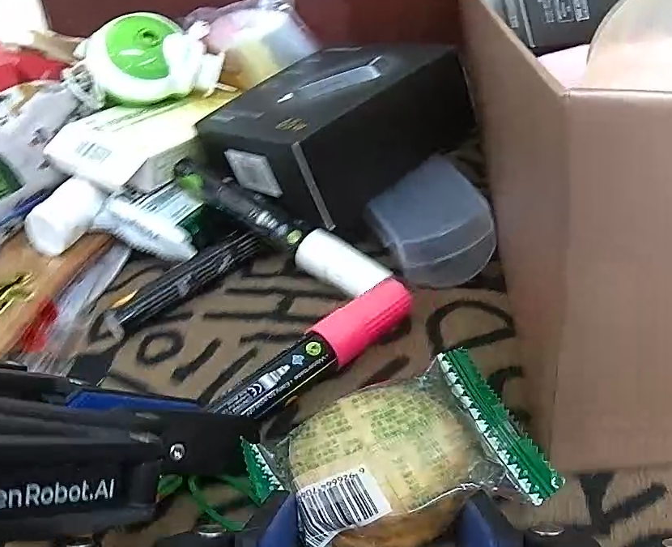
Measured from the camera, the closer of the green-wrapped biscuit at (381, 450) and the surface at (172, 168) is the green-wrapped biscuit at (381, 450).
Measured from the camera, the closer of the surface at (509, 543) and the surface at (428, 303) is the surface at (509, 543).
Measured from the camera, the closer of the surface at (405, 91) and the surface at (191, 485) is the surface at (191, 485).
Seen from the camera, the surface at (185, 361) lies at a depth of two hundred forty-two millimetres.
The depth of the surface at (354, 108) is two hundred forty-seven millimetres.
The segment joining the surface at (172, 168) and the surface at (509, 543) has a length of two hundred sixty-eight millimetres.
